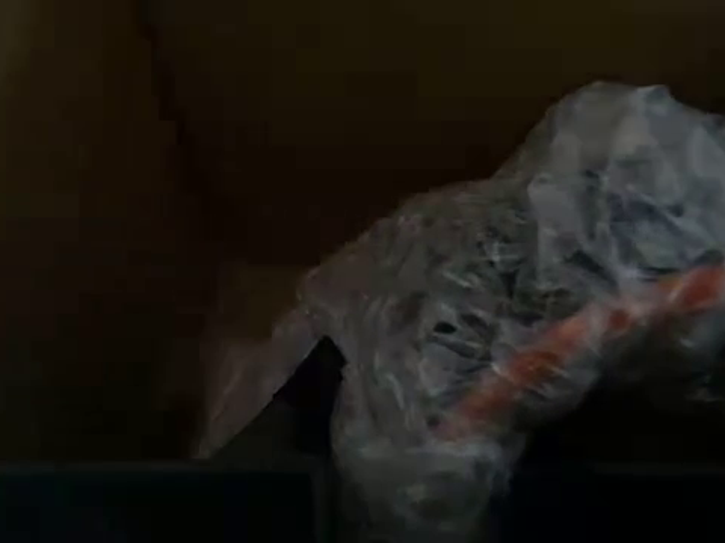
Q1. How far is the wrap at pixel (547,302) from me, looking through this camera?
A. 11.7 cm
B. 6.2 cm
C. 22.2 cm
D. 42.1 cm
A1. B

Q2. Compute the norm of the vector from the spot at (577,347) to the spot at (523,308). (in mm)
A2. 8 mm

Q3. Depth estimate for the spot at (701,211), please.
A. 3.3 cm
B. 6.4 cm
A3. B

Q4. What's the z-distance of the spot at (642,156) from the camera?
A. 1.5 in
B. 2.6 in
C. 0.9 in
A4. B

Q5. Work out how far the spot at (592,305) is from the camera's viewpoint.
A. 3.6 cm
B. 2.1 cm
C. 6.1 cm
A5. C

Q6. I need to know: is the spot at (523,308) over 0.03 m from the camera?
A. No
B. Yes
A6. B

